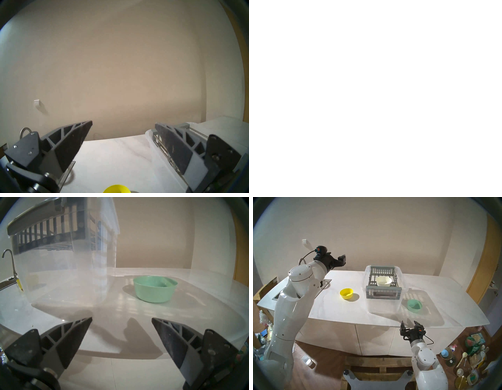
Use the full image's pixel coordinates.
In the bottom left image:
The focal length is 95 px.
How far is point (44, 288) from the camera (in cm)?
20.4
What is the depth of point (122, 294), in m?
0.292
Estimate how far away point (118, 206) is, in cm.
90.9
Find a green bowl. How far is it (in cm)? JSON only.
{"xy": [154, 290], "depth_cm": 20.7}
